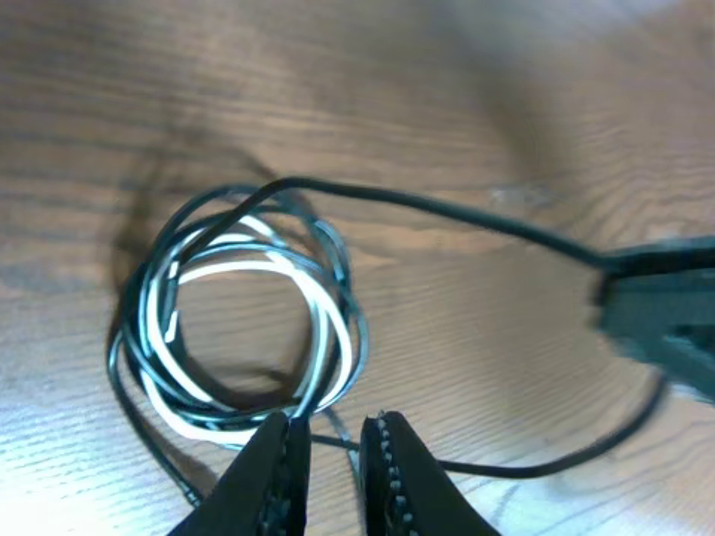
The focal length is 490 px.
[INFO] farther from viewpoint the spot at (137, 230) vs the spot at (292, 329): The spot at (292, 329).
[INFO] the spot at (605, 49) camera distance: 19.5 in.
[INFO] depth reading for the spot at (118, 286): 8.1 in.
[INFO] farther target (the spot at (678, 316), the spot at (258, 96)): The spot at (258, 96).
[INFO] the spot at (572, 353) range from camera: 17.2 in.
